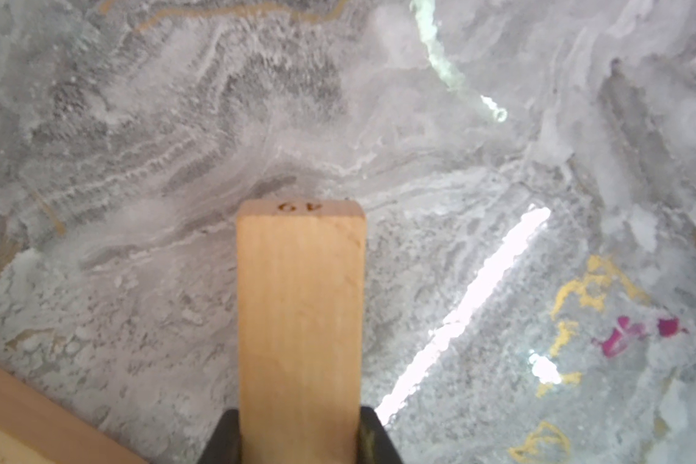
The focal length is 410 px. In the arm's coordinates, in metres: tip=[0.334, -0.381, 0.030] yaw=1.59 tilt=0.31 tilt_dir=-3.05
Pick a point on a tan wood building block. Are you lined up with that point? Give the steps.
Tan wood building block: pixel (300, 317)
Spot straight below the gripper: (299, 426)
Offset right in the picture ≈ 0.000 m
Offset up in the picture ≈ 0.030 m
Picture right, in the arm's axes = (cos(yaw), sin(yaw)) = (cos(1.59), sin(1.59)) = (-0.019, 1.000)
Picture up, in the arm's axes = (-sin(yaw), cos(yaw)) = (-1.000, -0.019)
Move = offset right · picture right + offset up · picture up = 0.000 · (-0.019, 1.000) + 0.030 · (-1.000, -0.019) = (-0.030, -0.001) m
Target = tip + move = (0.334, -0.381) + (-0.030, -0.001) = (0.304, -0.382) m
Distance to move = √((-0.030)² + (-0.001)²) = 0.030 m
Lined up (within 0.02 m)? 0.030 ≥ 0.02, so no
